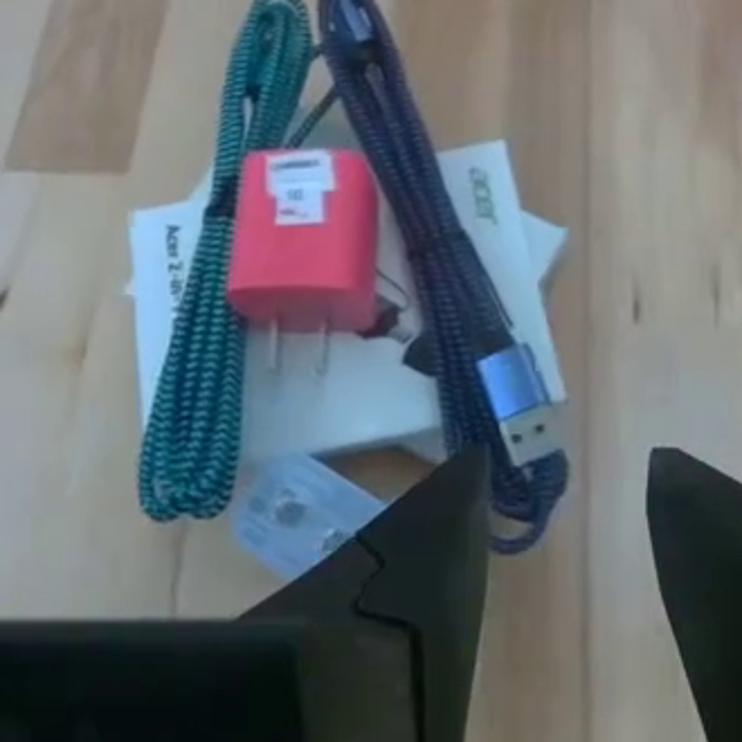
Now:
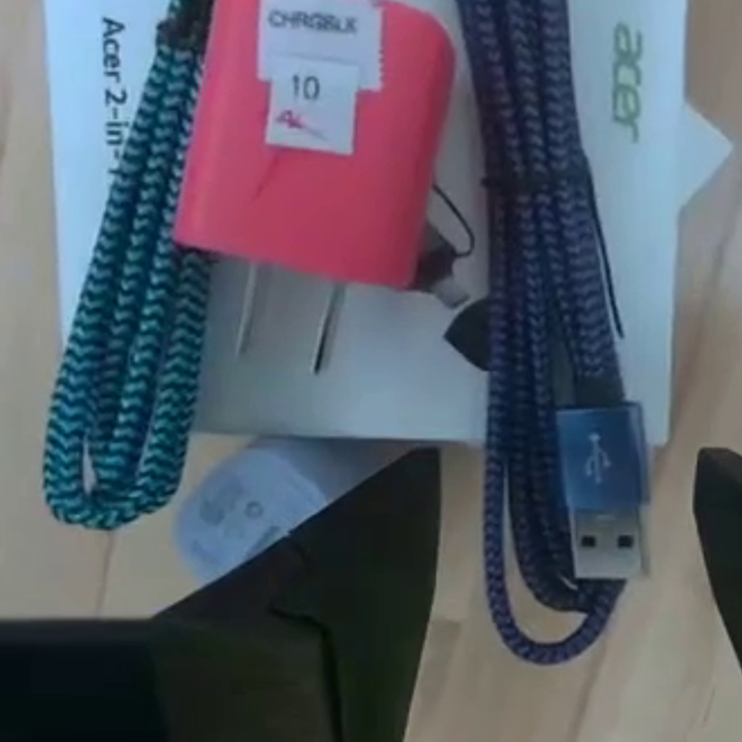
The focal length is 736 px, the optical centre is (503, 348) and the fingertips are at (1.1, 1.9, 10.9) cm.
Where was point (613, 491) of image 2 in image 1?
[522, 396]
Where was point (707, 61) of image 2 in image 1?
[531, 186]
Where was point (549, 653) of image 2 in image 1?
[513, 546]
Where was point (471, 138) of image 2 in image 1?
[397, 241]
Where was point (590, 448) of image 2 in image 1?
[502, 375]
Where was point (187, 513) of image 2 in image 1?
[241, 509]
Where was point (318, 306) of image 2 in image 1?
[316, 354]
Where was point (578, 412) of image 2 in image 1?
[490, 358]
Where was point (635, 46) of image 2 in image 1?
[483, 177]
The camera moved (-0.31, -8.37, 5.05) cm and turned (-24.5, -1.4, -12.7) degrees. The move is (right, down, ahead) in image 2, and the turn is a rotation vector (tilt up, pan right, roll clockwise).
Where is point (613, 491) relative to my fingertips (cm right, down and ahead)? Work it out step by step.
Match in image 1: (522, 396)
Lens distortion: small
Corrected for the turn = (522, 396) rotated by (24.5, 1.4, 12.7) degrees = (567, 77)
Disparity in y = 77 − 491 = -414 px
Pixels from centre = 77 − 348 = -271 px
Depth = (focal length × move down − pixels from centre × move ahead) / disparity = (736 × (-8.37) − (-271) × 5.05) / (-414) = (-6160.32 − (-1368.55)) / (-414) = -4791.77 / (-414) = 11.6 cm
Right of the camera = (x − centre x) × depth / focal length = (613 − 503) × 11.6 / 736 = 1.7 cm
Down from the camera = (y − centre y) × depth / focal length = (491 − 348) × 11.6 / 736 = 2.3 cm
From the fingertips = (right, down, depth) − fingertips = (1.7, 2.3, 11.6) − (1.1, 1.9, 10.9) = (0.6, 0.4, 0.7) cm
Between the fingers? yes
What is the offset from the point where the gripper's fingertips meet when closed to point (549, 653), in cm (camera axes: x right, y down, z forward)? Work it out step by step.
Match in image 1: (513, 546)
Lens distortion: small
Corrected for the turn = (513, 546) rotated by (24.5, 1.4, 12.7) degrees = (523, 228)
Disparity in y = 228 − 653 = -425 px
Pixels from centre = 228 − 348 = -120 px
Depth = (focal length × move down − pixels from centre × move ahead) / disparity = (736 × (-8.37) − (-120) × 5.05) / (-425) = (-6160.32 − (-606)) / (-425) = -5554.32 / (-425) = 13.1 cm
Right of the camera = (x − centre x) × depth / focal length = (549 − 503) × 13.1 / 736 = 0.8 cm
Down from the camera = (y − centre y) × depth / focal length = (653 − 348) × 13.1 / 736 = 5.4 cm
From the fingertips = (right, down, depth) − fingertips = (0.8, 5.4, 13.1) − (1.1, 1.9, 10.9) = (-0.3, 3.5, 2.2) cm
Between the fingers? no
